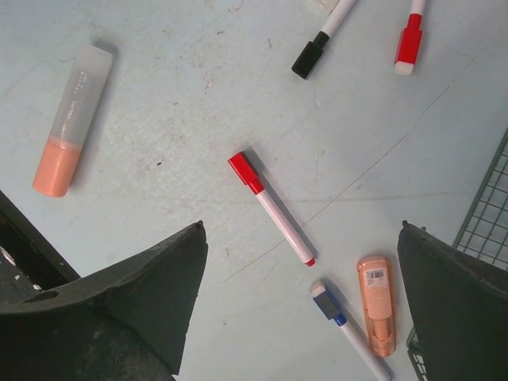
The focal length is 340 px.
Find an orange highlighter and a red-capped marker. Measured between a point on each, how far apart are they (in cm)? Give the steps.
Orange highlighter: pixel (373, 266), depth ≈ 26.5 cm
Red-capped marker: pixel (240, 164), depth ≈ 25.4 cm
Offset in the image plane ≈ 12.7 cm
Depth offset = 26.5 − 25.4 = 1.1 cm
Straight-line distance = √(offset in the image plane² + depth offset²) = √(12.7² + 1.1²) = 12.7 cm
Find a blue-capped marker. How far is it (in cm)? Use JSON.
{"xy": [324, 299], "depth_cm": 27.1}
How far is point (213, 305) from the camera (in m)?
0.288
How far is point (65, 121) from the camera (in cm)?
25.0
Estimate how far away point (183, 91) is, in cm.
25.9
